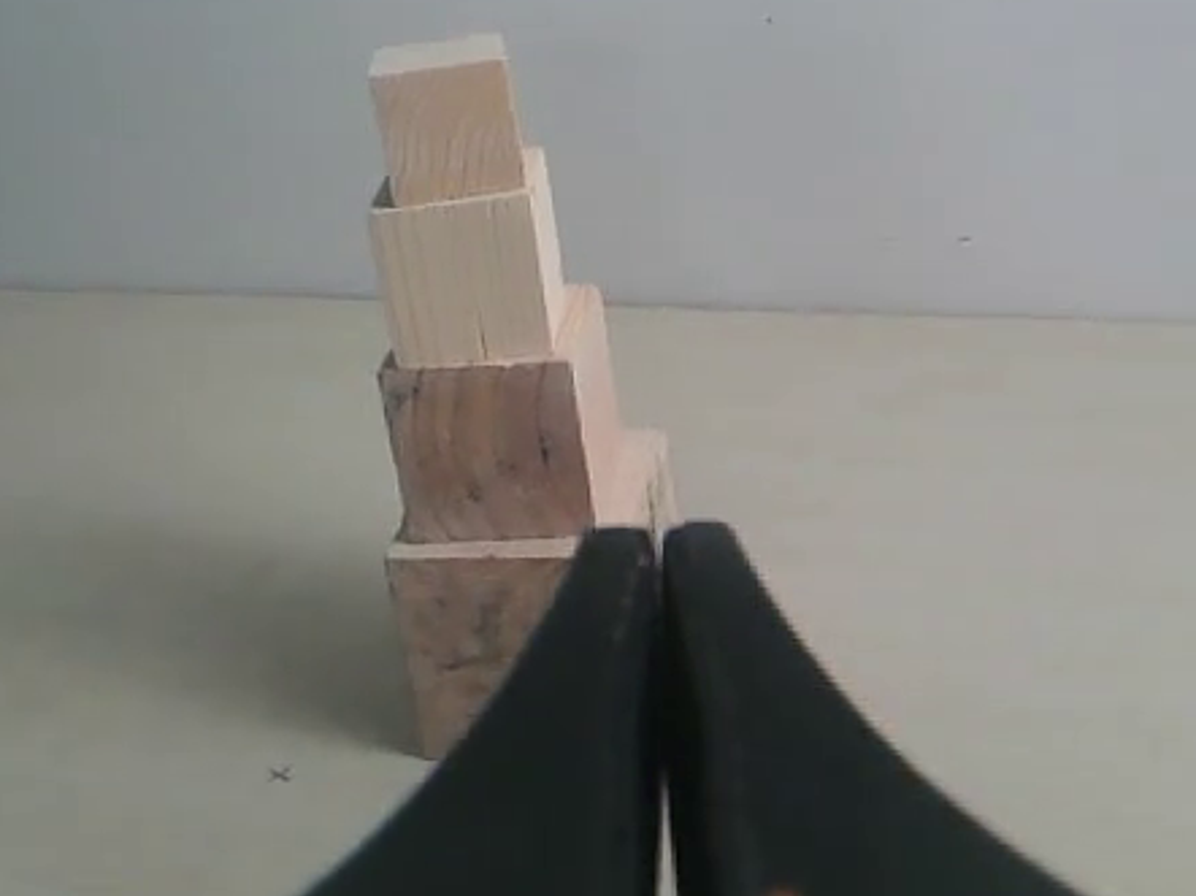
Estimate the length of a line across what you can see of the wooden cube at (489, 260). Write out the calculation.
True size ≈ 5.2 cm
Endpoints: (379, 278), (559, 250)
Apparent size = √((559 − 379)² + (278 − 250)²) = 182 px
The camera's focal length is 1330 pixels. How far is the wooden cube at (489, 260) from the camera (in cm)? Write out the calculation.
Distance = focal length × true size / apparent size = 1330 × 5.2 / 182 = 38.0 cm
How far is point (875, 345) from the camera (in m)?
0.685
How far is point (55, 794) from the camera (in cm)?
44.8
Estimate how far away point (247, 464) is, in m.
0.647
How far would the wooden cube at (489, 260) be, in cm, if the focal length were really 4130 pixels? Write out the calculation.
Distance = focal length × true size / apparent size = 4130 × 5.2 / 182 = 118.0 cm
